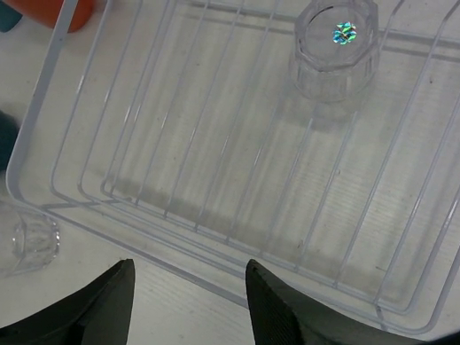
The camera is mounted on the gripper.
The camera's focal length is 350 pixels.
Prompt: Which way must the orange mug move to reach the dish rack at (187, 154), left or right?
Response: Right

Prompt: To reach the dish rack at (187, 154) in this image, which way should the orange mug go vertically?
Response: Down

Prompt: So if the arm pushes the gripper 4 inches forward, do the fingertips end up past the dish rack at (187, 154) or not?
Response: Nope

